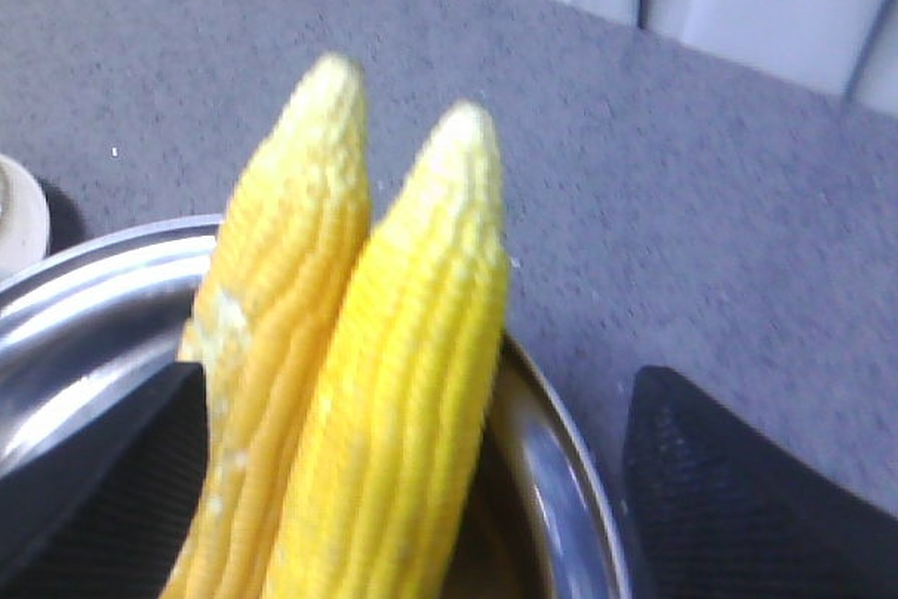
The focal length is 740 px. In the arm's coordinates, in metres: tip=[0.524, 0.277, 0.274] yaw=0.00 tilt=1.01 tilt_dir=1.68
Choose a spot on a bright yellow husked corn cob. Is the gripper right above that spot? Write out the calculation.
Bright yellow husked corn cob: pixel (388, 444)
Going straight down, the gripper lands at: (489, 590)
Error right in the image ≈ -0.018 m
Error up in the image ≈ 0.020 m
Image right, in the arm's axes = (cos(yaw), sin(yaw)) = (cos(0.00), sin(0.00)) = (1.000, 0.000)
Image up, in the arm's axes = (-sin(yaw), cos(yaw)) = (0.000, 1.000)
Move = error right * image right + error up * image up = -0.018 * (1.000, 0.000) + 0.020 * (0.000, 1.000) = (-0.018, 0.020) m
Target = tip + move = (0.524, 0.277) + (-0.018, 0.020) = (0.506, 0.297) m
Length of the move = sqrt((-0.018)^2 + 0.020^2) = 0.027 m
Lined up (within 0.02 m)? 0.027 >= 0.02, so no
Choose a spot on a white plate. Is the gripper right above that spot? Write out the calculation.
White plate: pixel (3, 243)
Going straight down, the gripper lands at: (489, 590)
Error right in the image ≈ -0.271 m
Error up in the image ≈ 0.200 m
Image right, in the arm's axes = (cos(yaw), sin(yaw)) = (cos(0.00), sin(0.00)) = (1.000, 0.000)
Image up, in the arm's axes = (-sin(yaw), cos(yaw)) = (0.000, 1.000)
Move = error right * image right + error up * image up = -0.271 * (1.000, 0.000) + 0.200 * (0.000, 1.000) = (-0.271, 0.200) m
Target = tip + move = (0.524, 0.277) + (-0.271, 0.200) = (0.253, 0.477) m
Length of the move = sqrt((-0.271)^2 + 0.200^2) = 0.337 m
Lined up (within 0.02 m)? 0.337 >= 0.02, so no
